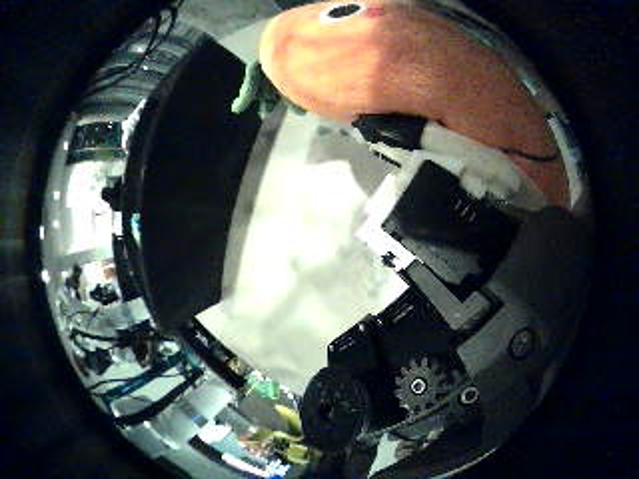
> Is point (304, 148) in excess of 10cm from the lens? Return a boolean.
true
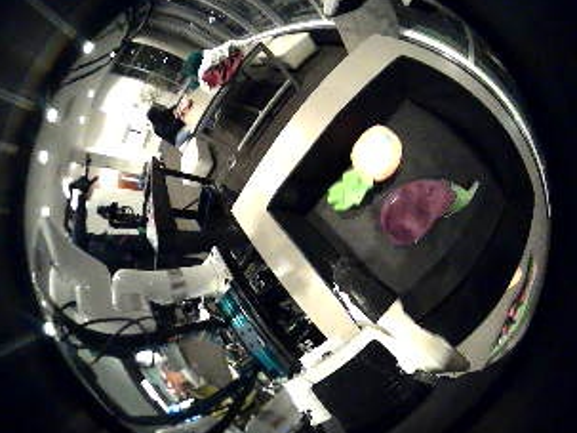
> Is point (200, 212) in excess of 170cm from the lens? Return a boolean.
false
